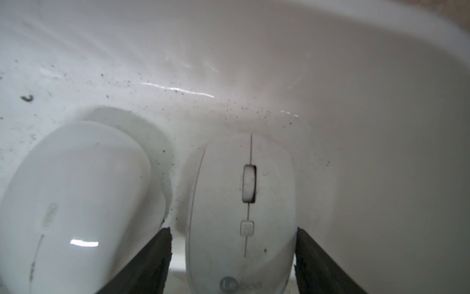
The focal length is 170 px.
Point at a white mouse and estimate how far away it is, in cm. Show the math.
Position in the image: (242, 224)
Endpoints: (189, 214), (295, 214)
Apparent span = 295 − 189 = 106 px
Actual span ≈ 5.3 cm
Depth = focal length × actual span ÷ apparent span = 170 × 5.3 ÷ 106 = 8.5 cm
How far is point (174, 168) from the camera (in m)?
0.104
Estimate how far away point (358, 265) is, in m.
0.125
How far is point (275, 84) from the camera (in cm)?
10.1
